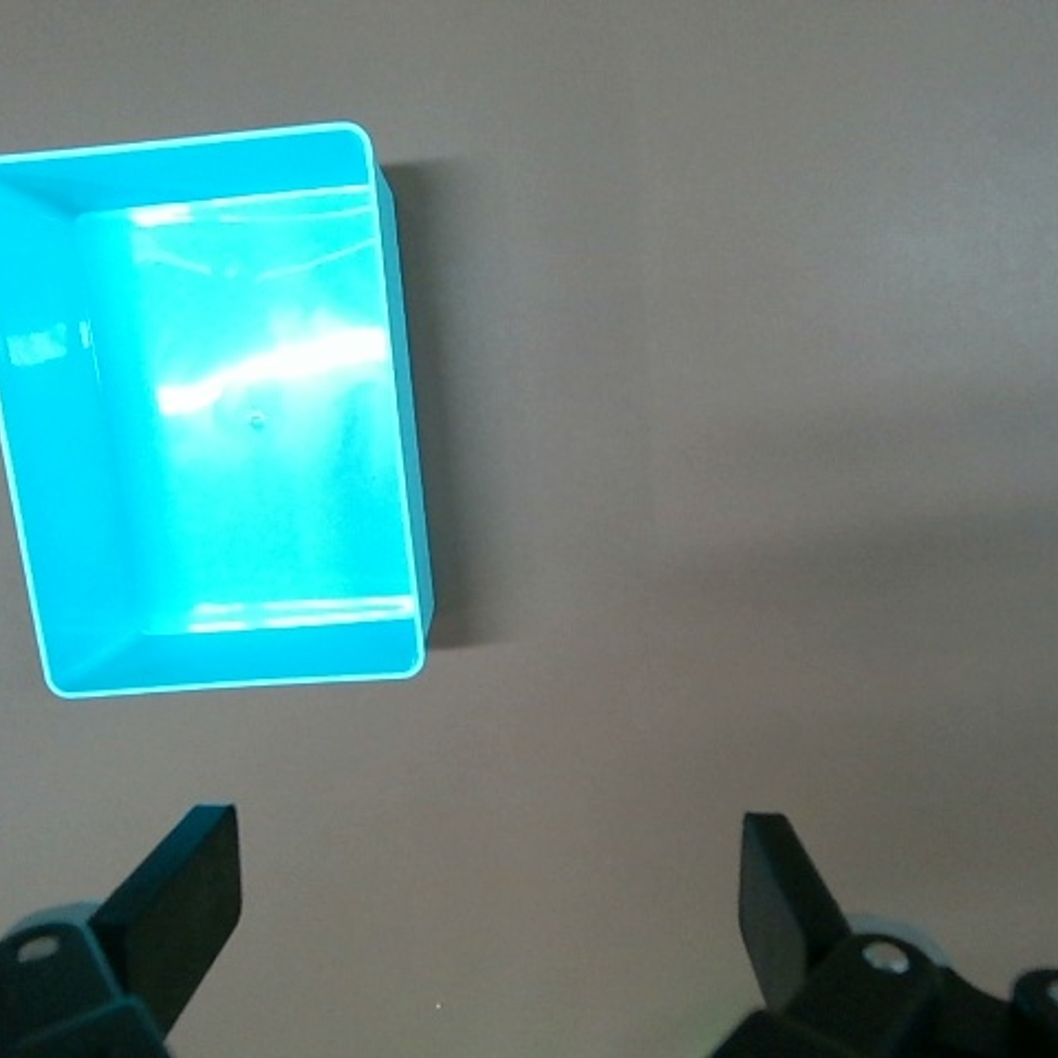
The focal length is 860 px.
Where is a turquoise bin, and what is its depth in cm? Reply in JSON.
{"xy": [188, 298], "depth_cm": 58.1}
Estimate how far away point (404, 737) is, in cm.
63.3
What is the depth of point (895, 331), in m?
0.573
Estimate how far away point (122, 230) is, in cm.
57.5
